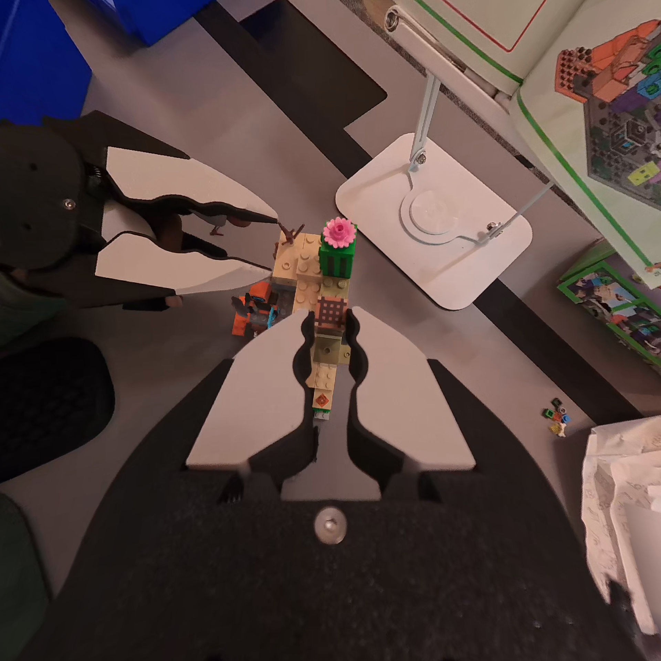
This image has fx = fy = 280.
Tell me the distance from the viewpoint to pixel (137,616).
40 mm.
Guess how far pixel (655,18) is from the lens.
120 mm.
Looking at this photo, what's the depth of pixel (562,15)?
157 mm.
What's the depth of pixel (305,188) in this frame?
375 mm.
Estimate the distance from the camera to pixel (552,404).
318 mm.
